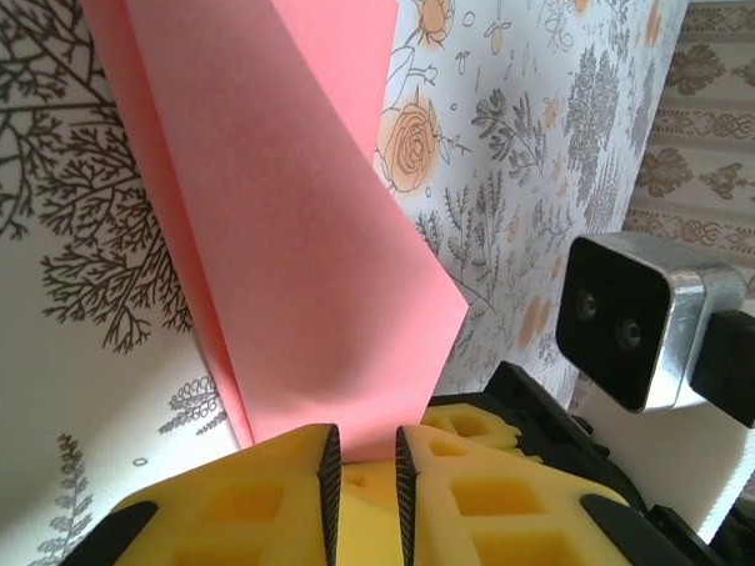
### What's the approach distance from the fingertips to the pink paper @ <339, 311>, in mm? No need to be exact. Tell me briefly.
Around 10 mm forward.

### Need to align with the pink paper @ <339, 311>: what's my horizontal and vertical correction, in mm? No need to be exact. Tell me briefly.
About 6 mm to the left and 24 mm up.

